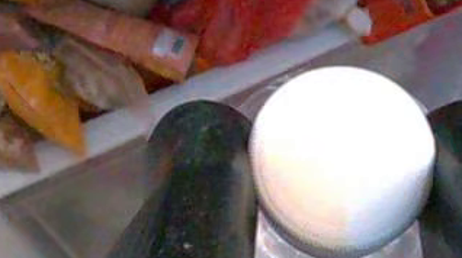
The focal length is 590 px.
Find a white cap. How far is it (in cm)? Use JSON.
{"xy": [340, 142], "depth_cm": 8.6}
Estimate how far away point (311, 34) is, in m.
0.554
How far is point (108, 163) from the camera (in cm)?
54.4
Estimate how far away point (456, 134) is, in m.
0.085
